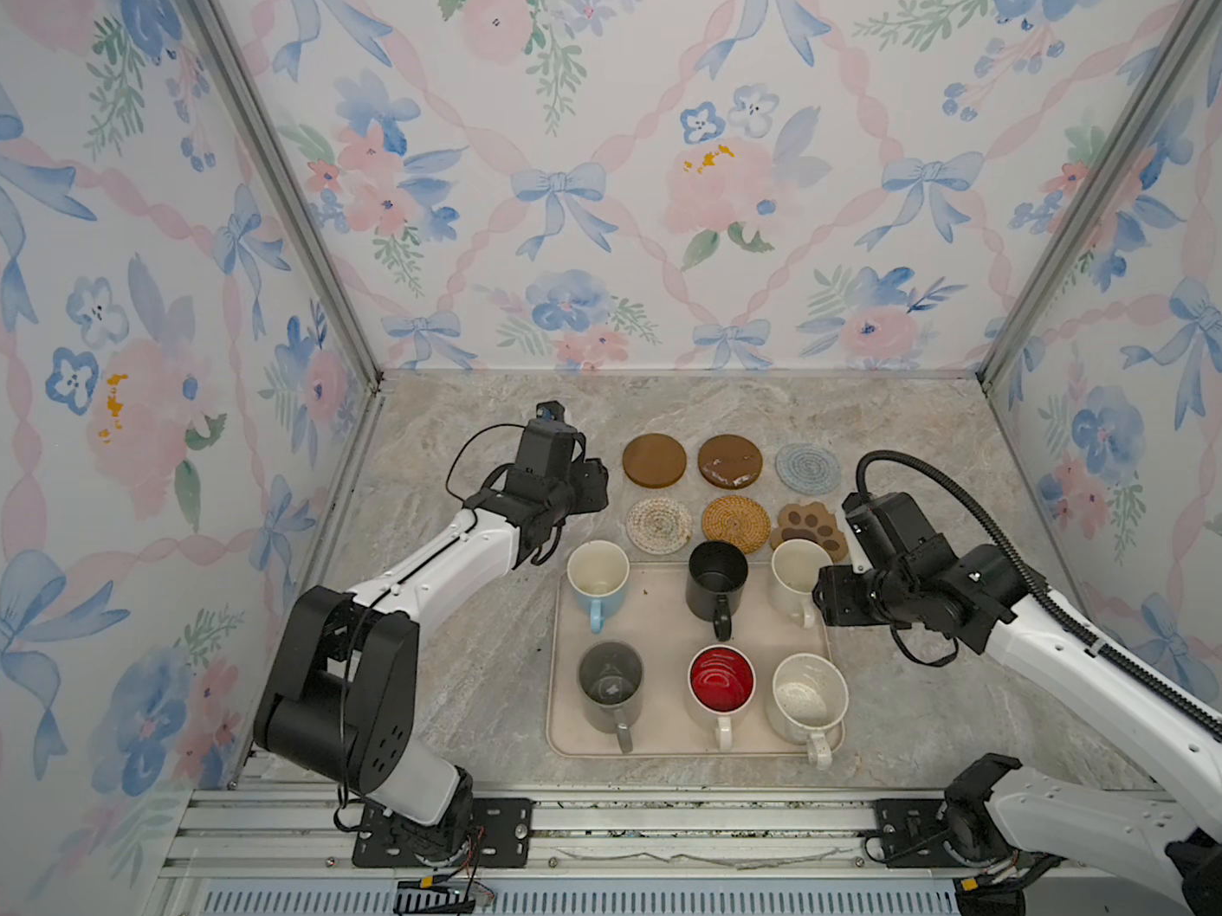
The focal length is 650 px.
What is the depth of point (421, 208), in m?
1.003
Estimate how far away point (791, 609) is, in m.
0.936
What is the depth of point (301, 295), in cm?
106.1
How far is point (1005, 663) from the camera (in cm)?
52.9
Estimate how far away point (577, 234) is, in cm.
104.3
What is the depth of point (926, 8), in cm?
80.2
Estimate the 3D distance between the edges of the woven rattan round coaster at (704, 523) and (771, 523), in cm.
10.6
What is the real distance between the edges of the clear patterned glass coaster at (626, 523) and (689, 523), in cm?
9.9
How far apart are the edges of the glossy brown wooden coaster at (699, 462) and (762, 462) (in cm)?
10.8
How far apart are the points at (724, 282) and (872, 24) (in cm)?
41.9
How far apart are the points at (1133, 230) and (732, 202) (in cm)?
56.4
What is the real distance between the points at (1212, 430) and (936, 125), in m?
0.529
